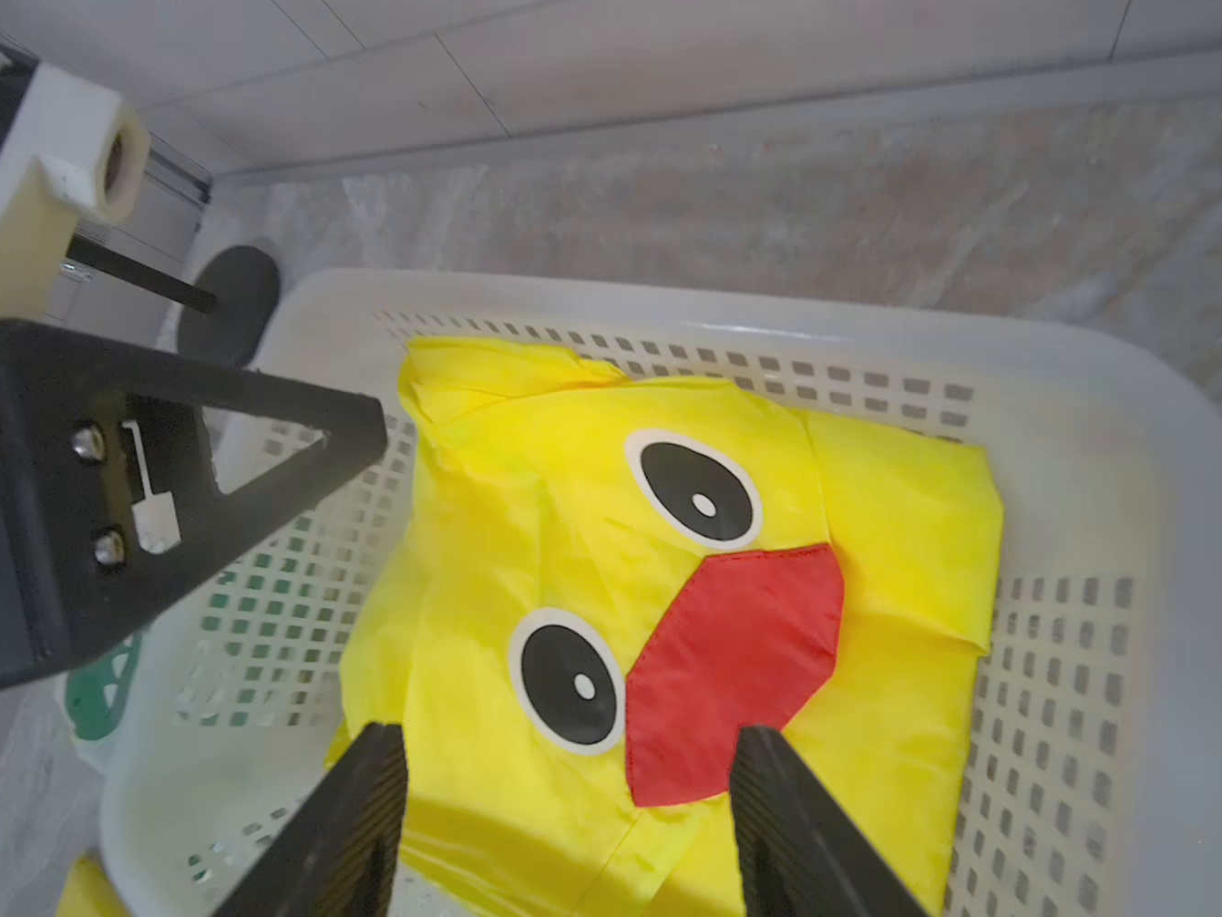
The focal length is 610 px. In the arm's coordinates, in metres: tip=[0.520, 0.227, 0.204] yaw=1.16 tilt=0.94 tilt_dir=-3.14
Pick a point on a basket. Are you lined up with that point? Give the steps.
Basket: at (1195, 487)
Going straight down, the gripper lands at: (781, 688)
Offset right in the picture ≈ 0.106 m
Offset up in the picture ≈ 0.044 m
Picture right, in the arm's axes = (cos(yaw), sin(yaw)) = (cos(1.16), sin(1.16)) = (0.399, 0.917)
Picture up, in the arm's axes = (-sin(yaw), cos(yaw)) = (-0.917, 0.399)
Move = offset right × picture right + offset up × picture up = 0.106 × (0.399, 0.917) + 0.044 × (-0.917, 0.399) = (0.002, 0.115) m
Target = tip + move = (0.520, 0.227) + (0.002, 0.115) = (0.522, 0.342) m
Length of the move = √(0.002² + 0.115²) = 0.115 m
Lined up (within 0.02 m)? 0.115 ≥ 0.02, so no
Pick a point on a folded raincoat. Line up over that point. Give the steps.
Folded raincoat: at (663, 487)
Going straight down, the gripper lands at: (781, 688)
Offset right in the picture ≈ -0.034 m
Offset up in the picture ≈ 0.069 m
Picture right, in the arm's axes = (cos(yaw), sin(yaw)) = (cos(1.16), sin(1.16)) = (0.399, 0.917)
Picture up, in the arm's axes = (-sin(yaw), cos(yaw)) = (-0.917, 0.399)
Move = offset right × picture right + offset up × picture up = -0.034 × (0.399, 0.917) + 0.069 × (-0.917, 0.399) = (-0.077, -0.004) m
Target = tip + move = (0.520, 0.227) + (-0.077, -0.004) = (0.443, 0.223) m
Length of the move = √((-0.077)² + (-0.004)²) = 0.077 m
Lined up before the move (within 0.02 m)? 0.077 ≥ 0.02, so no
